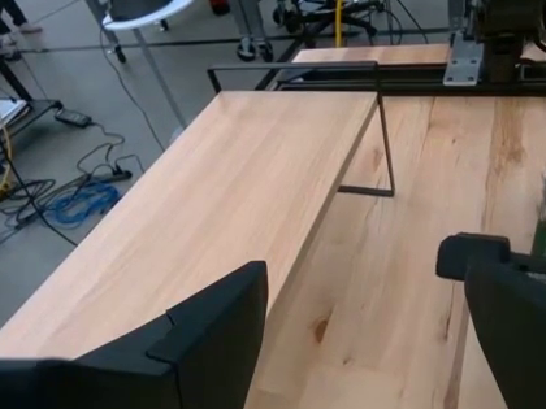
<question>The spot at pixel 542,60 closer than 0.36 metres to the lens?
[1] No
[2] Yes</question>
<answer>[1] No</answer>
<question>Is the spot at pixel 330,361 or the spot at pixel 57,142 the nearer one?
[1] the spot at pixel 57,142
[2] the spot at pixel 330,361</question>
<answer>[2] the spot at pixel 330,361</answer>
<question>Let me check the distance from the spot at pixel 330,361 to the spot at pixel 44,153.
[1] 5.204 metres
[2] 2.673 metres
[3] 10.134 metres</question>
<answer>[2] 2.673 metres</answer>
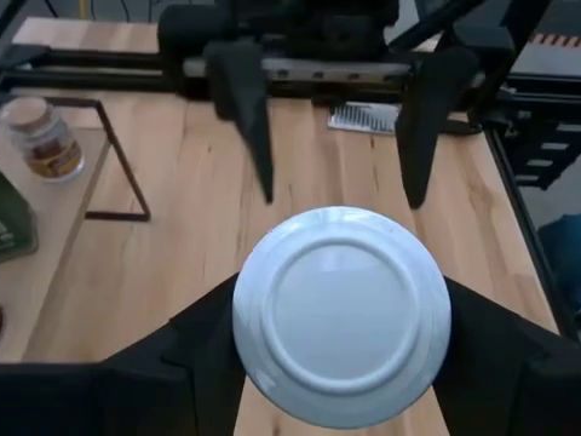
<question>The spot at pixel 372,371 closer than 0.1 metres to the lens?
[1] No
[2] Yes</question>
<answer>[2] Yes</answer>
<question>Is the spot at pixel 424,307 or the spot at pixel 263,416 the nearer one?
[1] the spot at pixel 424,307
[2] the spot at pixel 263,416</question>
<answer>[1] the spot at pixel 424,307</answer>
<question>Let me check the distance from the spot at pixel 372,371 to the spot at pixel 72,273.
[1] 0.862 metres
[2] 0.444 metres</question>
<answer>[2] 0.444 metres</answer>
